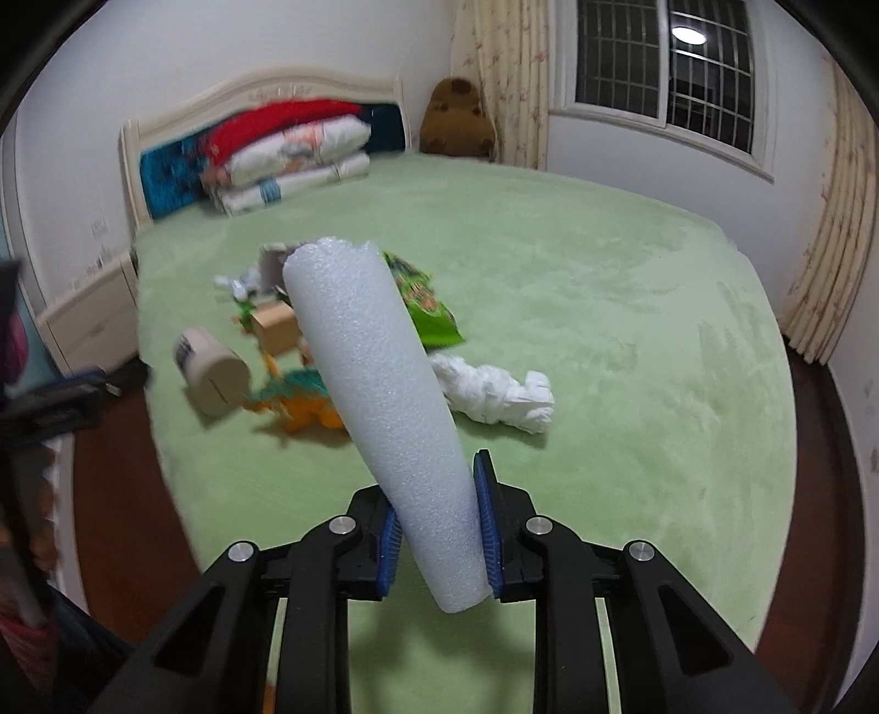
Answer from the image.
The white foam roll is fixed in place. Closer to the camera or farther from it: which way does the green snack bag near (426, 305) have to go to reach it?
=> closer
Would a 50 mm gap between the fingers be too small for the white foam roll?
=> no
